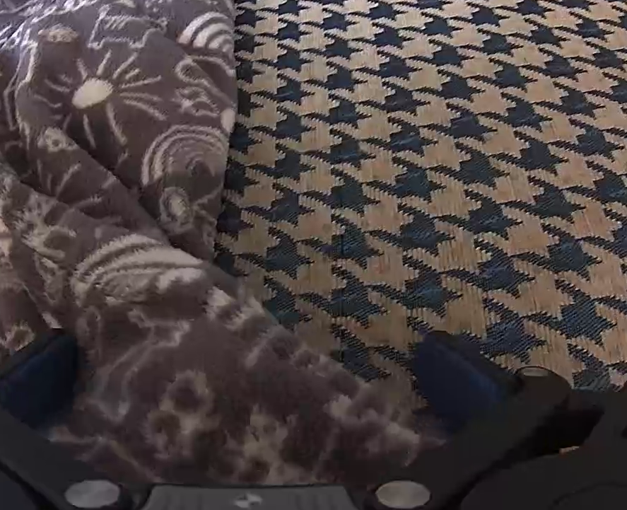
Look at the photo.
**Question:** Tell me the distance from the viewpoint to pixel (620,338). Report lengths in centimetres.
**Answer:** Looks like 13.9 cm.

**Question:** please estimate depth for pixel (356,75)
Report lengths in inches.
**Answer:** It's about 9.0 in away.

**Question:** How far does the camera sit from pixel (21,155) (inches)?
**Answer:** It's roughly 7.3 in from the lens.

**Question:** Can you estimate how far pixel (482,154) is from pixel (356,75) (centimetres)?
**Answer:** Around 7.3 cm.

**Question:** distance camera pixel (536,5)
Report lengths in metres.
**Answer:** Around 0.221 m.

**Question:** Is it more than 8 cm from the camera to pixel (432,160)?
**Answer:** yes

